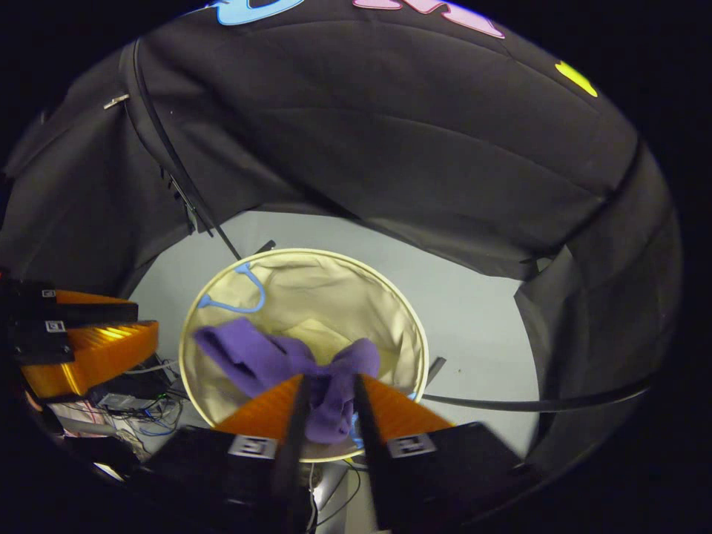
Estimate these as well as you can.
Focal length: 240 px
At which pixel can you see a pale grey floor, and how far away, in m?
<470, 311>, 0.744 meters

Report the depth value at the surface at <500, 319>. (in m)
It's 0.733 meters away.

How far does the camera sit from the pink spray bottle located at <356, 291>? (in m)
I can't answer that: there isn't a pink spray bottle in the photo.

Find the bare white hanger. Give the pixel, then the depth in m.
I can't tell, because I don't see any bare white hanger.

